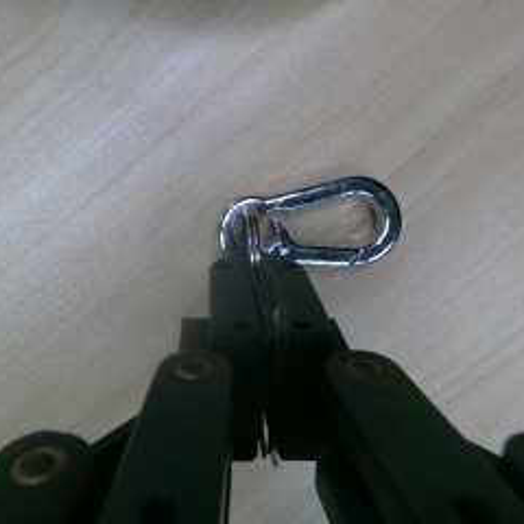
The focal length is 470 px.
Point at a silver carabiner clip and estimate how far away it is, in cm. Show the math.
Pixel: (363, 188)
Opposite edges: (221, 221), (400, 221)
Size in pixels = 400 - 221 = 179 px
Real size: about 4.8 cm
Distance from the camera = focal length * real size / size in pixels = 470 * 4.8 / 179 = 12.6 cm
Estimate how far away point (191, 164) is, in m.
0.123
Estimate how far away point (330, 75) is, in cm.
12.3
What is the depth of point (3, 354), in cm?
12.3
